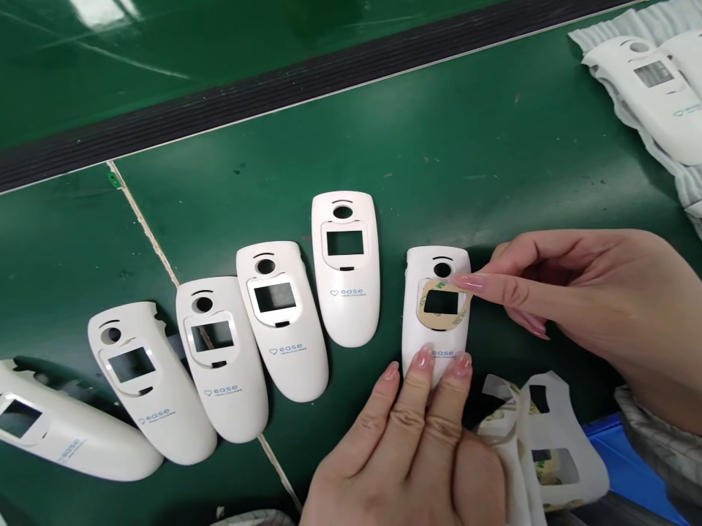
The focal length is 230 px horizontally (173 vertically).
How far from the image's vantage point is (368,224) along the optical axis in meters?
0.149

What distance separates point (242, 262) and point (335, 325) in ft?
0.264

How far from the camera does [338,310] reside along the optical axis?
149mm

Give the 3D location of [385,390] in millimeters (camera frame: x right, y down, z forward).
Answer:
(19, 93, 126)

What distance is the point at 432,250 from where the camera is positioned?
0.148 m

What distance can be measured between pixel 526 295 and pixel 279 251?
0.138 m

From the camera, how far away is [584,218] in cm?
15.8

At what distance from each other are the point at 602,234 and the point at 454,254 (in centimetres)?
6.9

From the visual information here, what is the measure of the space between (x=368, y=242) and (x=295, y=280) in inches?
2.22

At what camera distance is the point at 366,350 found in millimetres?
157

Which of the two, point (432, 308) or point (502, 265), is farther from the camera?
point (432, 308)

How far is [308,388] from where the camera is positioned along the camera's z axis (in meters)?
0.146

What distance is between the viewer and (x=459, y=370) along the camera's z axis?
132mm

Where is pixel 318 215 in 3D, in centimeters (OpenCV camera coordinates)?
(-2.1, -4.1, 14.9)

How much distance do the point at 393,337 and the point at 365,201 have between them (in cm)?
12.5

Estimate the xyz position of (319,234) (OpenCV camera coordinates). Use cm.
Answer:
(-2.0, -2.4, 14.7)

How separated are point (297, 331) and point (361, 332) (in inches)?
1.57

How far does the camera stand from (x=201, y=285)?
147mm

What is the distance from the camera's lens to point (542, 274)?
0.439ft
